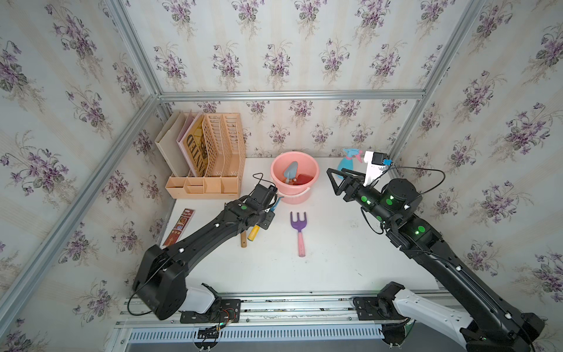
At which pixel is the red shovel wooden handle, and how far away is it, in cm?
(301, 179), 99.6 cm
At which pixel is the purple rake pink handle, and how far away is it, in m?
(299, 224), 0.954 m
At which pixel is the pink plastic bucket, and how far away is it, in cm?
(294, 174), 104.5 cm
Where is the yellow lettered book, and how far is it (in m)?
(195, 145), 0.972 m
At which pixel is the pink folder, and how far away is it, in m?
(191, 121), 0.948 m
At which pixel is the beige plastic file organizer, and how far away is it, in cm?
(224, 140), 108.0 cm
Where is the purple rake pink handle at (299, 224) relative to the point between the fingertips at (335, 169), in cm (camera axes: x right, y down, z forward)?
-8.0, 23.3, 32.1
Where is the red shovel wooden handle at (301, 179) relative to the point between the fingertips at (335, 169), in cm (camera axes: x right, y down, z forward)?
-6.7, 3.2, 36.4
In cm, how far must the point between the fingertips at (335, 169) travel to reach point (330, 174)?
4.7
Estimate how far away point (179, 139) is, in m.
0.866
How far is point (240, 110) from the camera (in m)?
1.062
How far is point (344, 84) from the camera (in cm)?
97.0
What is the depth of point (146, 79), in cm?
87.9
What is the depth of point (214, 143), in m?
1.163
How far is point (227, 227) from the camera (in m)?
0.525
